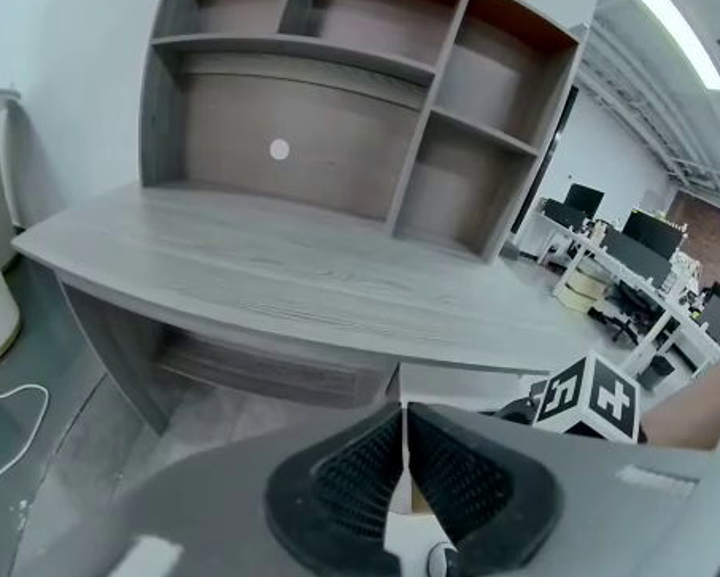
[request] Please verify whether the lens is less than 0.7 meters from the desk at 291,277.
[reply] yep
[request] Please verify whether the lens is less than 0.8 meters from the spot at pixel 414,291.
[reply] yep
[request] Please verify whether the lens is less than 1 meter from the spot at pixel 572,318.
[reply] nope
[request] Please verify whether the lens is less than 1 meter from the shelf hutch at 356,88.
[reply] yep
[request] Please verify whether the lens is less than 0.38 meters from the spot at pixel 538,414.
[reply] yep
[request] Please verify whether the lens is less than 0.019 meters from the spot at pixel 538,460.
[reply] nope
